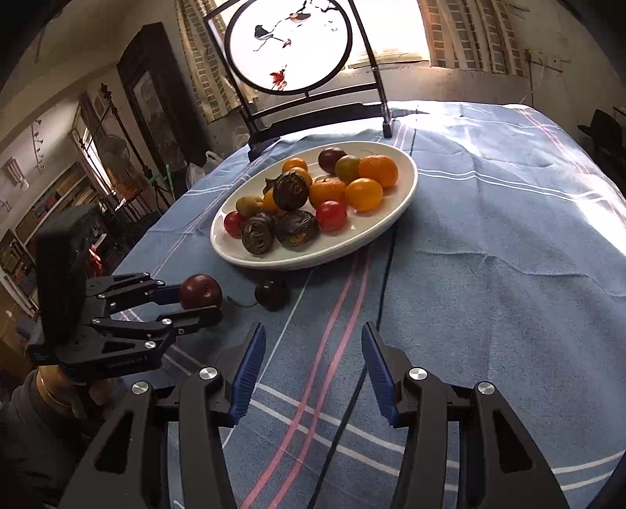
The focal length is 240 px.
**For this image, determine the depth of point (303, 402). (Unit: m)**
0.137 meters.

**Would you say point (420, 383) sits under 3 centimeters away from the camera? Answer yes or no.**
no

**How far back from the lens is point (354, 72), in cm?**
I'd estimate 88.4 centimeters.

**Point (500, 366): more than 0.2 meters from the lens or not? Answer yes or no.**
no

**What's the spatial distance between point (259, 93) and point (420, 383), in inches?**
Around 61.2 inches.

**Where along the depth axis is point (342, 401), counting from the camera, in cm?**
It's roughly 13.0 centimeters from the lens.

